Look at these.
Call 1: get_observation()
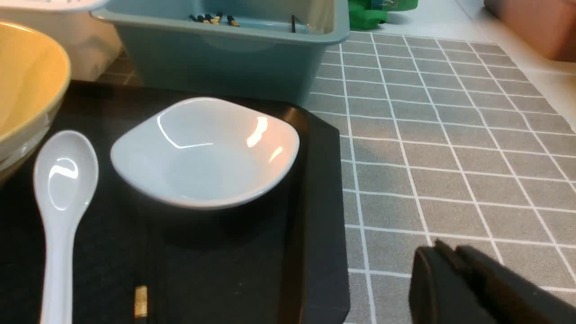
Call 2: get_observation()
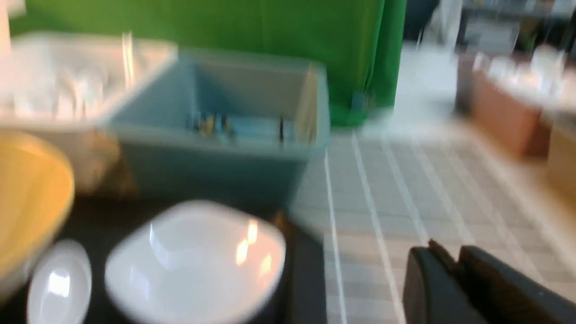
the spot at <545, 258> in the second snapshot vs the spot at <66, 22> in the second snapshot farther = the spot at <66, 22> in the second snapshot
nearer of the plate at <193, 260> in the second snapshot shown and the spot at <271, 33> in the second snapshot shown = the plate at <193, 260> in the second snapshot shown
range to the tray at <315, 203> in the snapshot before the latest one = 28.5 cm
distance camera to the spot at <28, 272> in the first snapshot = 25.7 cm
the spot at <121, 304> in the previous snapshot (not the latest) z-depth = 24.4 cm
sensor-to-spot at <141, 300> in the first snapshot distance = 24.7 cm
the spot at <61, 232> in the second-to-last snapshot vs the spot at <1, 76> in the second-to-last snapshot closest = the spot at <61, 232> in the second-to-last snapshot
